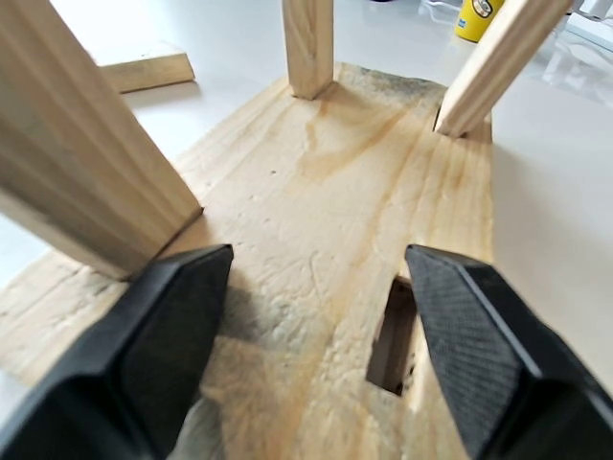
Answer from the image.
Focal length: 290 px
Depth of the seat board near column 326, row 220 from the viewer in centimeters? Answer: Roughly 11.7 cm
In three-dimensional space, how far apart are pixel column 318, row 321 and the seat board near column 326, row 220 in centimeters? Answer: Roughly 4.3 cm
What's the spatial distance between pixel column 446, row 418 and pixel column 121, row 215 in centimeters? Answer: Roughly 10.6 cm
